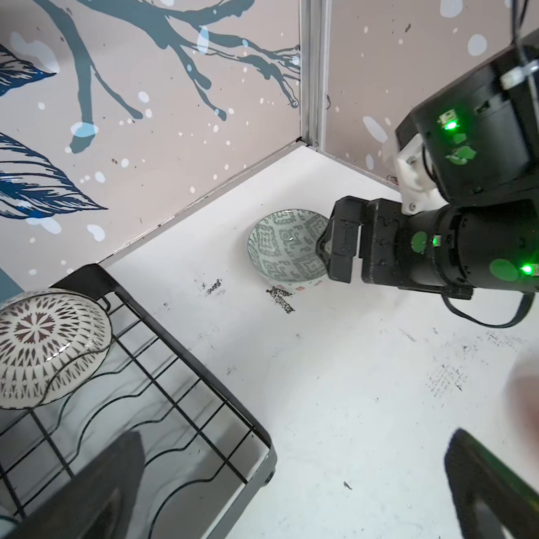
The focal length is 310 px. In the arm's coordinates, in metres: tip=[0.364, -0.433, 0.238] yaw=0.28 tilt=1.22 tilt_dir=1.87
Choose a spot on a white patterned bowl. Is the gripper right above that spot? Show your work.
White patterned bowl: pixel (35, 349)
Going straight down, the gripper lands at: (297, 529)
Offset right in the image ≈ -0.273 m
Offset up in the image ≈ 0.139 m
Image right, in the arm's axes = (cos(yaw), sin(yaw)) = (cos(0.28), sin(0.28)) = (0.961, 0.276)
Image up, in the arm's axes = (-sin(yaw), cos(yaw)) = (-0.276, 0.961)
Move = offset right * image right + offset up * image up = -0.273 * (0.961, 0.276) + 0.139 * (-0.276, 0.961) = (-0.301, 0.058) m
New position = tip + move = (0.364, -0.433) + (-0.301, 0.058) = (0.063, -0.375) m
Length of the move = sqrt((-0.301)^2 + 0.058^2) = 0.307 m
Lined up (within 0.02 m)? 0.307 >= 0.02, so no
